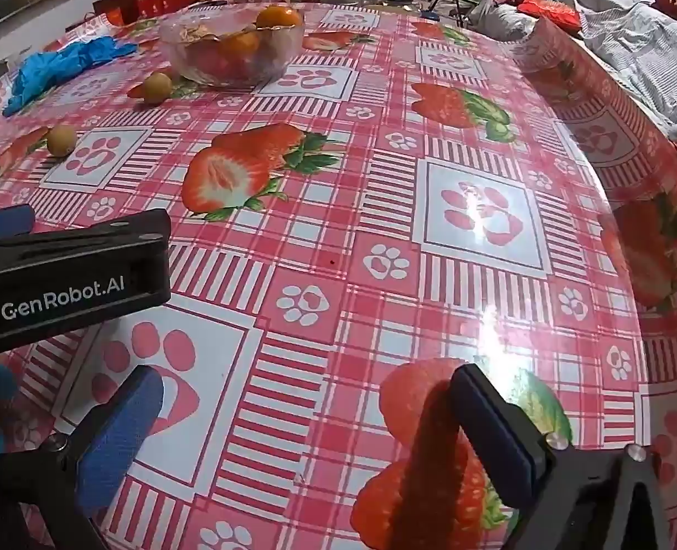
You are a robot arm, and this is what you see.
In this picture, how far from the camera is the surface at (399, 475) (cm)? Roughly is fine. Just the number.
10

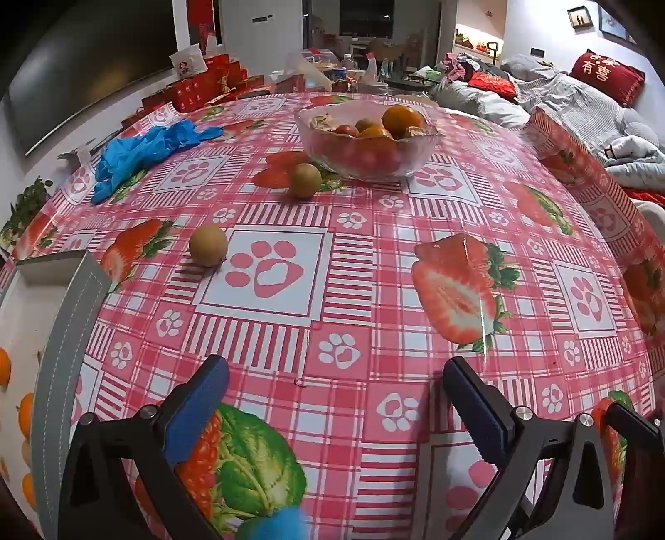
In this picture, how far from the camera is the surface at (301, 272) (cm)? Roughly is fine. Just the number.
15

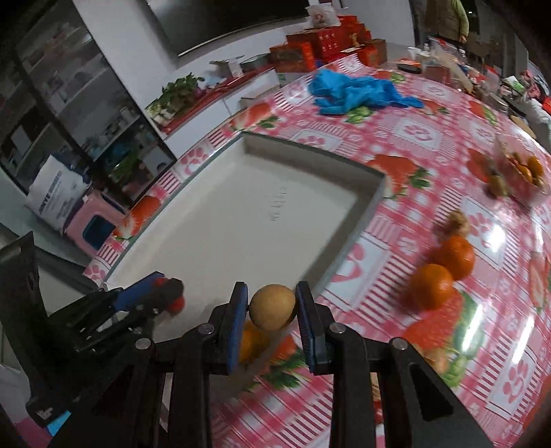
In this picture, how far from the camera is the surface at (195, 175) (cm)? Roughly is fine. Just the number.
26

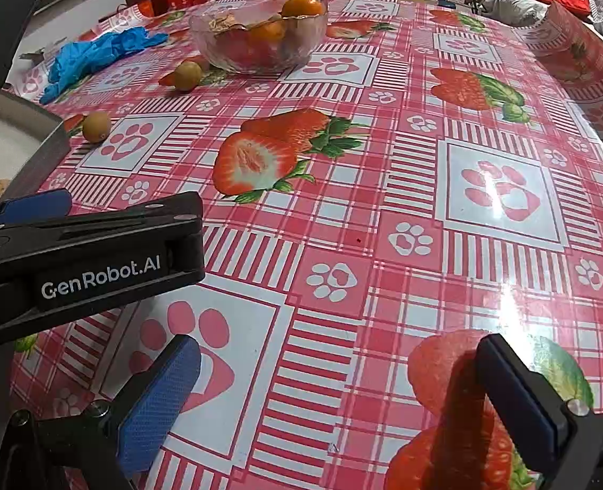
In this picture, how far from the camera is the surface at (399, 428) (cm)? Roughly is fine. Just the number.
9

